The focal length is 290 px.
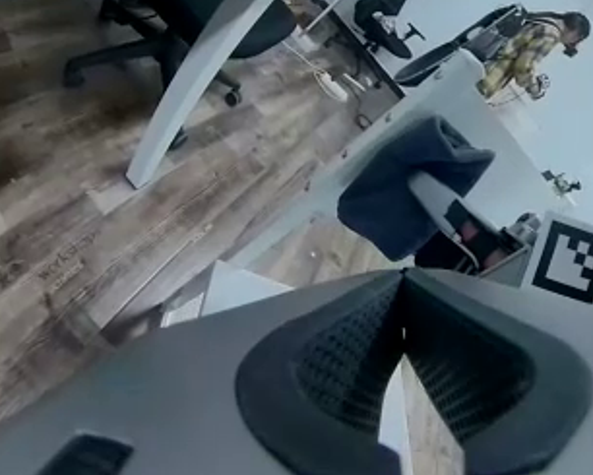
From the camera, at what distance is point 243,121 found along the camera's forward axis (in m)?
1.152

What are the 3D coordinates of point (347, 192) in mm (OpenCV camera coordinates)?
(49, -42, 287)

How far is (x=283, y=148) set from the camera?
1.238m

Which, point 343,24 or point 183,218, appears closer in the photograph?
point 183,218

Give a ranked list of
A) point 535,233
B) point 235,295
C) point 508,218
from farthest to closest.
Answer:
point 235,295, point 508,218, point 535,233

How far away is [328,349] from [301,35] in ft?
6.635

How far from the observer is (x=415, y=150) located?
0.232 m

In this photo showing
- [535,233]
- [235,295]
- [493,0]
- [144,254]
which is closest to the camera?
[535,233]

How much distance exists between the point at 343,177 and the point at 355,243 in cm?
101.2

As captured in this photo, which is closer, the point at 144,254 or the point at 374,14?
the point at 144,254

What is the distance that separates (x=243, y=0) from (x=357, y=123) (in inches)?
58.13

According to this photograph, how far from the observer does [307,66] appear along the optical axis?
1.618 metres

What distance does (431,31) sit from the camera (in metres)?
1.924

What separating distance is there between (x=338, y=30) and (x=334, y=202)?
2525mm

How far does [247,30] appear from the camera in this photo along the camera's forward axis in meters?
0.434

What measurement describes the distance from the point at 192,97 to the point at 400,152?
0.481m

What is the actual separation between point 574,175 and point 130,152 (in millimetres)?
3528

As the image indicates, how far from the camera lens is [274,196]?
1112mm

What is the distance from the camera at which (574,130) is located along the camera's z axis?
1.835m

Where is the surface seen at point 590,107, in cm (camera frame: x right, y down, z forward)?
(269.6, -102.9, 162.6)

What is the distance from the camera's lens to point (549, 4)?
1.279 m

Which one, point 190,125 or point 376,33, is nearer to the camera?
point 190,125

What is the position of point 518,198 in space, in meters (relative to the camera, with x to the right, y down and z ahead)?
(0.283, -0.033, 0.310)
